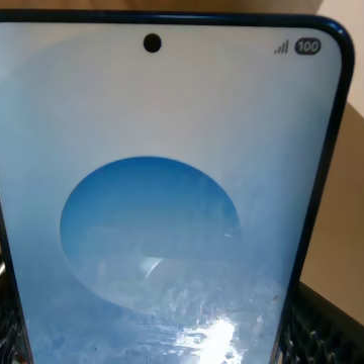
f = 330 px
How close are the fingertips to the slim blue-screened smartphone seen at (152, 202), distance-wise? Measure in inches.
1.5
